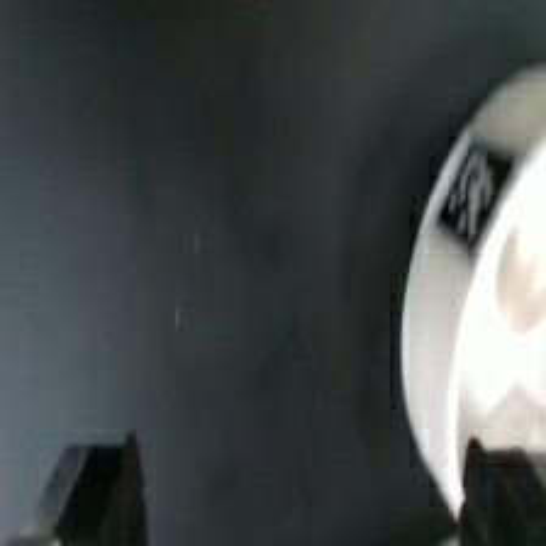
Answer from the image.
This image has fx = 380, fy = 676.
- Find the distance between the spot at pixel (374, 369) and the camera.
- 0.152 m
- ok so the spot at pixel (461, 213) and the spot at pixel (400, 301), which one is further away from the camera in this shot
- The spot at pixel (400, 301)
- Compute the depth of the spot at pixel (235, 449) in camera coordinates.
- 0.145 m
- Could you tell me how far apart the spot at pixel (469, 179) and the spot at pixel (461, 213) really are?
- 0.007 m
